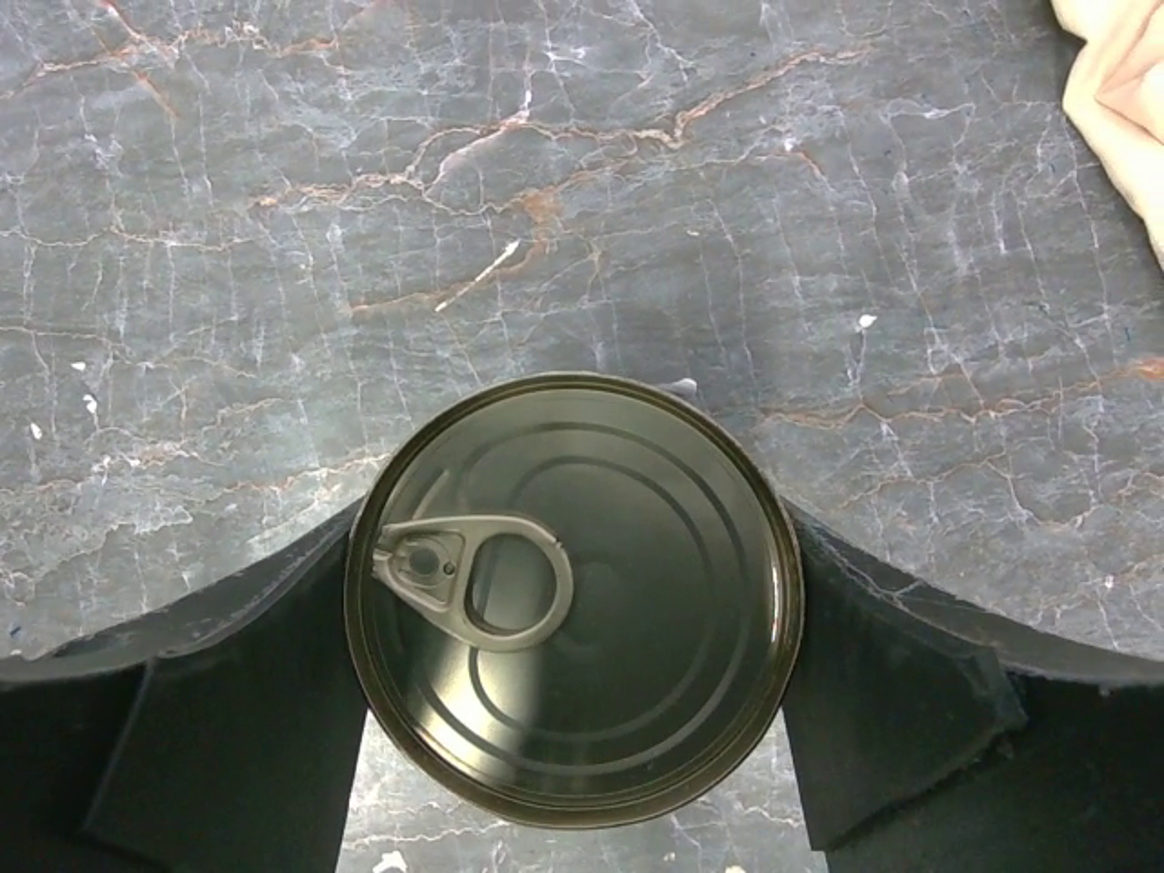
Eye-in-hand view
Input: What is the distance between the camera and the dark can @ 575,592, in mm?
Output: Approximately 113 millimetres.
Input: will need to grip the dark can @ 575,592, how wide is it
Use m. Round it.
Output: Approximately 0.06 metres.
